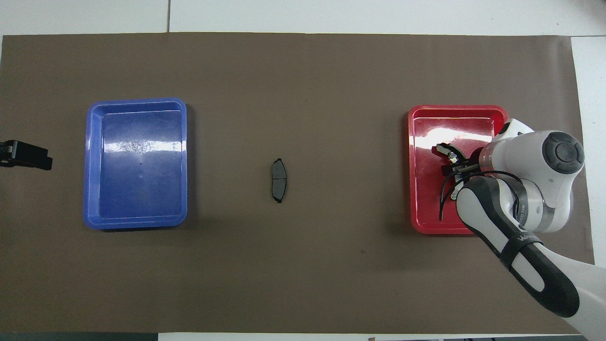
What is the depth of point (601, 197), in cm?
84.8
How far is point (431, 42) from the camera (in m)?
0.895
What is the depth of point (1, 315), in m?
0.812
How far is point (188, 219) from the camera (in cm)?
83.9
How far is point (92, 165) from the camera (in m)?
0.840
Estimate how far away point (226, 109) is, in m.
0.880
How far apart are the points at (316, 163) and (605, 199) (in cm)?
75.8
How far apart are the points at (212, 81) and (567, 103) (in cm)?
96.8
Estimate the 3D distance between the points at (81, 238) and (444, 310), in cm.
94.6
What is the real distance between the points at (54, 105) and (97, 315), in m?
0.566
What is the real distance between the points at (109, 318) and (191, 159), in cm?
44.3
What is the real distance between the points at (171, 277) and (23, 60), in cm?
73.7
